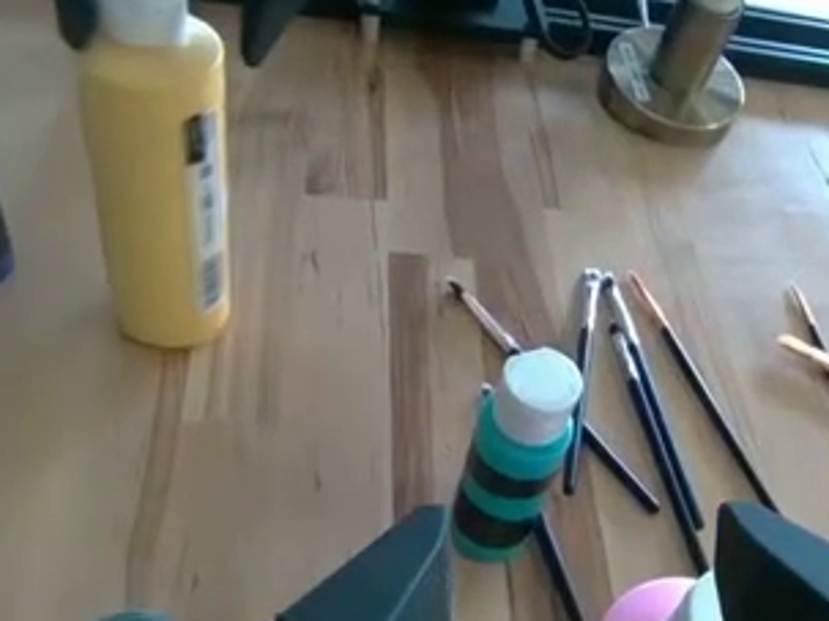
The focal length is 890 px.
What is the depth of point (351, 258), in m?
0.45
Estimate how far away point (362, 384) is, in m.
0.40
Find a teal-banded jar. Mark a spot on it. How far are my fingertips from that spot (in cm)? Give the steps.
Where the fingertips would meet: at (603, 534), depth: about 10.9 cm
Teal-banded jar: at (518, 447), depth: about 30.0 cm
Forward = object depth - fingertip depth = 30.0 - 10.9 = 19.1 cm
Right of the fingertips: about -1.0 cm
Down from the fingertips: about 0.3 cm
Total distance = sqrt(forward^2 + right^2 + down^2) = sqrt(19.1^2 + (-1.0)^2 + 0.3^2) = 19.1 cm
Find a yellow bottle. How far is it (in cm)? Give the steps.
Position in the image: (154, 56)
Edges: (89, 146), (223, 143)
Span in pixels = sqrt((223 - 89)^2 + (146 - 143)^2) = 134 px
Real span: about 4.5 cm
Distance from the camera = focal length * real span / span in pixels = 890 * 4.5 / 134 = 29.9 cm
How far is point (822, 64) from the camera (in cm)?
65.6
